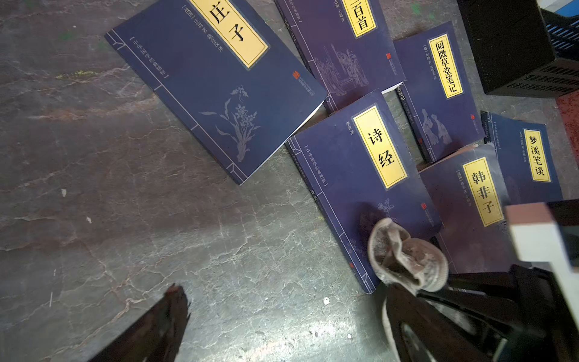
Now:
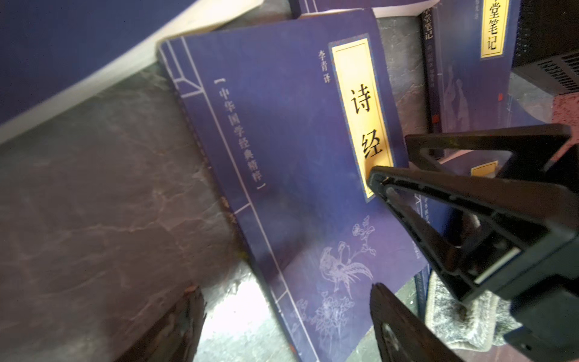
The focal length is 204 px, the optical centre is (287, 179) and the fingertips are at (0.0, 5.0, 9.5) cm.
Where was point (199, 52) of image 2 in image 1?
[299, 138]
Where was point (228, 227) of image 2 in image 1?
[314, 204]
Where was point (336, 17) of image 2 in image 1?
[353, 104]
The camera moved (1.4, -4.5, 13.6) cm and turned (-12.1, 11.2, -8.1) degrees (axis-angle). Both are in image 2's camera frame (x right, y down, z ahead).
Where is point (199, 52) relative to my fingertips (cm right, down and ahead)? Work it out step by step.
Match in image 1: (299, 138)
Lens distortion: small
Corrected for the turn = (299, 138) rotated by (12.1, -11.2, 8.1) degrees = (268, 90)
Parallax in x = 268 − 199 = 69 px
Pixels from centre = 268 − 287 = -19 px
Depth = (focal length × move right − pixels from centre × move ahead) / parallax = (204 × 1.4 − (-19) × 13.6) / 69 = (285.6 − (-258.4)) / 69 = 544 / 69 = 7.9 cm
Right of the camera ≈ -3.4 cm
Down from the camera ≈ -4.6 cm
Offset = (right, down, depth) − fingertips = (-3.4, -4.6, 7.9) − (0.0, 5.0, 9.5) = (-3.4, -9.6, -1.6) cm
Between the fingers? no
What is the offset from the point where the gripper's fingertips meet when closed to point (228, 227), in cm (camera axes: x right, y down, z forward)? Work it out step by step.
Match in image 1: (314, 204)
Lens distortion: small
Corrected for the turn = (314, 204) rotated by (12.1, -11.2, 8.1) degrees = (273, 161)
Parallax in y = 161 − 227 = -66 px
Pixels from centre = 161 − 179 = -18 px
Depth = (focal length × move down − pixels from centre × move ahead) / parallax = (204 × (-4.5) − (-18) × 13.6) / (-66) = (-918 − (-244.8)) / (-66) = -673.2 / (-66) = 10.2 cm
Right of the camera ≈ -2.9 cm
Down from the camera ≈ 2.2 cm
Offset = (right, down, depth) − fingertips = (-2.9, 2.2, 10.2) − (0.0, 5.0, 9.5) = (-2.9, -2.8, 0.7) cm
Between the fingers? no
